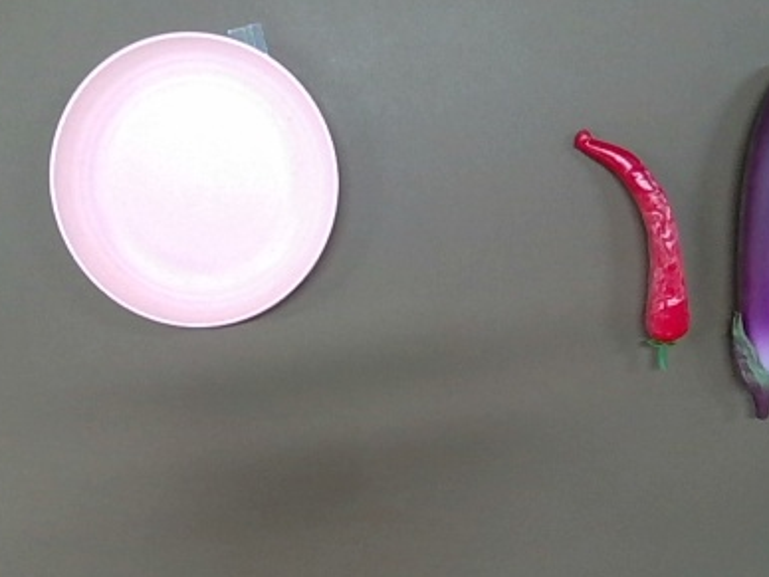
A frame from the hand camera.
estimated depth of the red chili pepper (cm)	53.7
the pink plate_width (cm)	19.6
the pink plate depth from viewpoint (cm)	53.3
